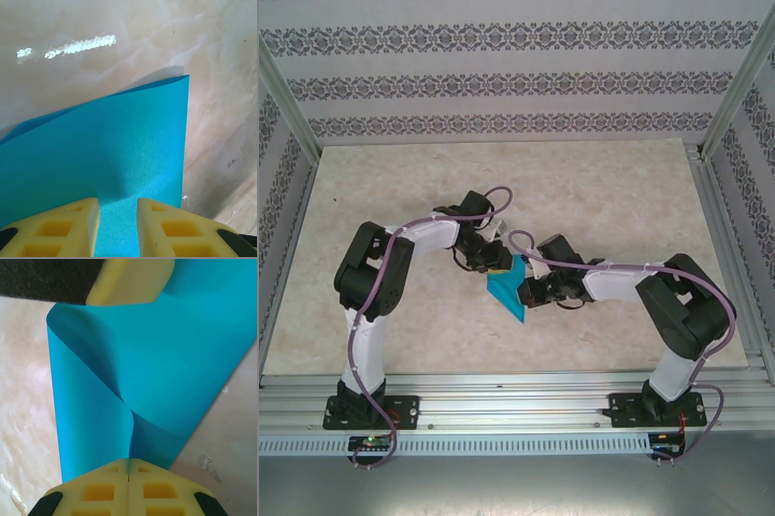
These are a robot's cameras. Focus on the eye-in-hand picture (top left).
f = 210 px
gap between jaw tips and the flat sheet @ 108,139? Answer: About 33mm straight-line.
